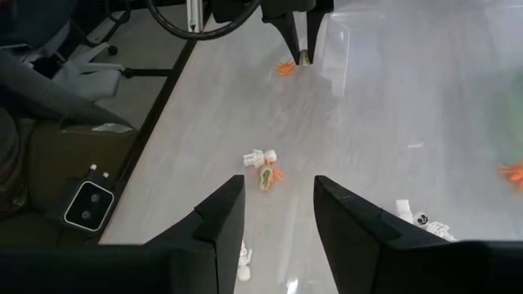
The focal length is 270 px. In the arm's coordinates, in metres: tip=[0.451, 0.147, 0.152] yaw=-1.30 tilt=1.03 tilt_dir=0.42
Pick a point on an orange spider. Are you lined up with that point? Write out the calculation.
Orange spider: at (512, 171)
Spot straight below the gripper: (314, 269)
Error right in the image ≈ 0.179 m
Error up in the image ≈ 0.070 m
Image right, in the arm's axes = (cos(yaw), sin(yaw)) = (cos(-1.30), sin(-1.30)) = (0.267, -0.964)
Image up, in the arm's axes = (-sin(yaw), cos(yaw)) = (0.964, 0.267)
Move = error right * image right + error up * image up = 0.179 * (0.267, -0.964) + 0.070 * (0.964, 0.267) = (0.115, -0.154) m
Target = tip + move = (0.451, 0.147) + (0.115, -0.154) = (0.566, -0.007) m
Distance to move = sqrt(0.115^2 + (-0.154)^2) = 0.192 m
Lined up (within 0.02 m)? 0.192 >= 0.02, so no
